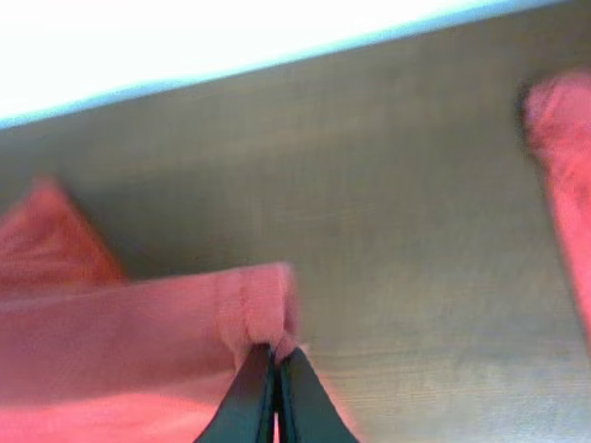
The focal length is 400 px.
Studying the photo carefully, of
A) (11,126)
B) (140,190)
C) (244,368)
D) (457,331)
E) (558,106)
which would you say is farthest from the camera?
(11,126)

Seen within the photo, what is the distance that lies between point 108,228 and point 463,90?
1.563ft

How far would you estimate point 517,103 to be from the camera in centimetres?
47.2

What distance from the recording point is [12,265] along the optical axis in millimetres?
475

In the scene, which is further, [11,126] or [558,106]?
[11,126]

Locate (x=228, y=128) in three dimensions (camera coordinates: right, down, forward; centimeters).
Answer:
(-9.0, -12.4, 53.0)

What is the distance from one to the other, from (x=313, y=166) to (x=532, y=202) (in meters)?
0.239

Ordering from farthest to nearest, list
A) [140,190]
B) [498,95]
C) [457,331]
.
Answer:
[140,190], [498,95], [457,331]

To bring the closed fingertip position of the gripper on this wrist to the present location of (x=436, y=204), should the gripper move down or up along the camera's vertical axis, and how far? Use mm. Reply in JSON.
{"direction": "up", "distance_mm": 53}

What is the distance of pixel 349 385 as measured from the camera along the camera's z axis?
399mm

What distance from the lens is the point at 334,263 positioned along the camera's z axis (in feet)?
1.455

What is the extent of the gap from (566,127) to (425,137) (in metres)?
0.139

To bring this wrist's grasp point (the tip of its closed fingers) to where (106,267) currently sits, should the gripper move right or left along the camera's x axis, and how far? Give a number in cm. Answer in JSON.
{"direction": "left", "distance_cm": 23.2}

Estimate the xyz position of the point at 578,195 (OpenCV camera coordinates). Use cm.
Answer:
(28.1, -2.6, 41.0)

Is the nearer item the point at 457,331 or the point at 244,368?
the point at 244,368

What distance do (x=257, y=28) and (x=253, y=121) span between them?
11.6cm

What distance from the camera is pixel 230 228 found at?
479 millimetres

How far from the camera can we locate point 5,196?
0.557 metres

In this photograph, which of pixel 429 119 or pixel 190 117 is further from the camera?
pixel 190 117

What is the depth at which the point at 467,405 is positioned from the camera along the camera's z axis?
14.85 inches

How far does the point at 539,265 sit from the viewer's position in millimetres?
408

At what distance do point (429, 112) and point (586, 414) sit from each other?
13.32 inches

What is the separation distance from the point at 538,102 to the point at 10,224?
663 mm

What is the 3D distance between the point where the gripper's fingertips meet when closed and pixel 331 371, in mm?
335

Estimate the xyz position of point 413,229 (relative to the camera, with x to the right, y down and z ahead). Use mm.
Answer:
(127, 9, 442)

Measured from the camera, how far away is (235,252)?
46.8 cm

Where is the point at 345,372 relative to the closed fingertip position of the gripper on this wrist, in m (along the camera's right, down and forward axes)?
(0.055, 0.117, 0.309)
